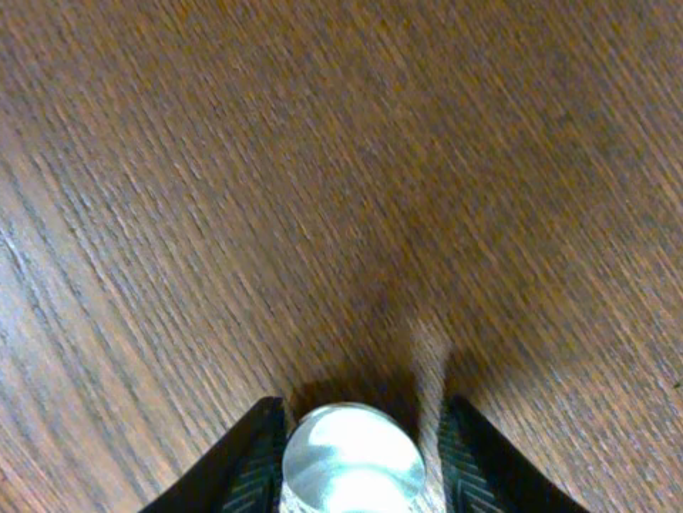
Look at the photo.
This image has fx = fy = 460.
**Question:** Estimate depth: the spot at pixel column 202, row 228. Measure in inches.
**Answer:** about 4.0 in

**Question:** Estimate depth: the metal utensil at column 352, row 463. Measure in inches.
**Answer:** about 3.5 in

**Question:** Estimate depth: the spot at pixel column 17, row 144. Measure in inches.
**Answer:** about 4.1 in

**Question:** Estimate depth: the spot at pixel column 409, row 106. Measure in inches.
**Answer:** about 3.7 in

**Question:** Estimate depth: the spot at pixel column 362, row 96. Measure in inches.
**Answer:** about 3.8 in

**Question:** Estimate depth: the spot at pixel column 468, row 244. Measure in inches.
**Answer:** about 3.8 in

